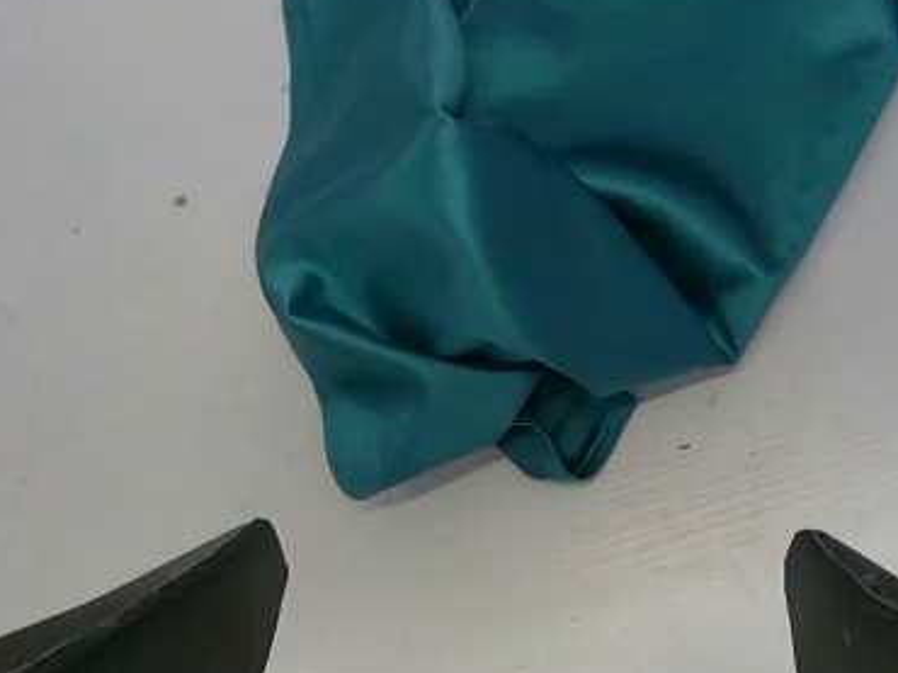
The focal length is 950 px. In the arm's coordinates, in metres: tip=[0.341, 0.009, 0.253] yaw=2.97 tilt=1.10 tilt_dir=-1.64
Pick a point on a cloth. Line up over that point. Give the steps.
Cloth: pixel (573, 146)
Where the gripper would land: (673, 605)
Gap right in the image ≈ -0.038 m
Gap up in the image ≈ 0.188 m
Image right, in the arm's axes = (cos(yaw), sin(yaw)) = (cos(2.97), sin(2.97)) = (-0.985, 0.171)
Image up, in the arm's axes = (-sin(yaw), cos(yaw)) = (-0.171, -0.985)
Move = gap right × image right + gap up × image up = -0.038 × (-0.985, 0.171) + 0.188 × (-0.171, -0.985) = (0.005, -0.192) m
Goal = tip + move = (0.341, 0.009) + (0.005, -0.192) = (0.346, -0.183) m
Distance to move = √(0.005² + (-0.192)²) = 0.192 m
Lined up already (within 0.02 m)? 0.192 ≥ 0.02, so no
